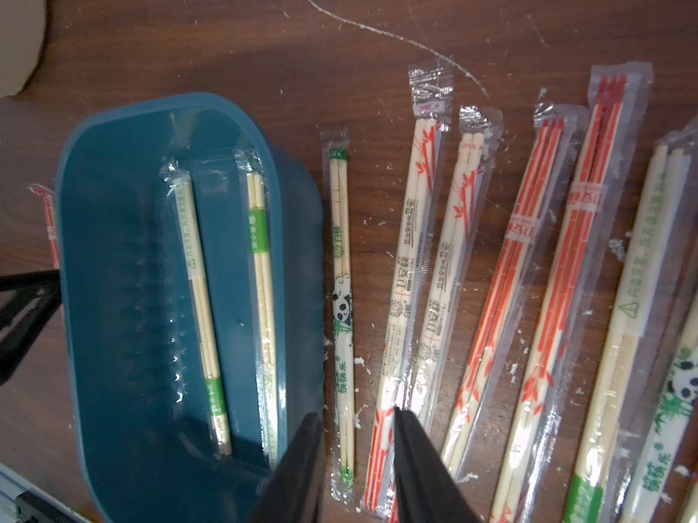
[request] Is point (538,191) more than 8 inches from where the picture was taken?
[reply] nope
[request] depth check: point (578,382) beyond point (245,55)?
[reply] nope
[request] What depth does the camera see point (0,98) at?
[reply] 12.8 inches
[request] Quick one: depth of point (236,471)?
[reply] 8.7 inches
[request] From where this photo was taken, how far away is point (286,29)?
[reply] 7.9 inches
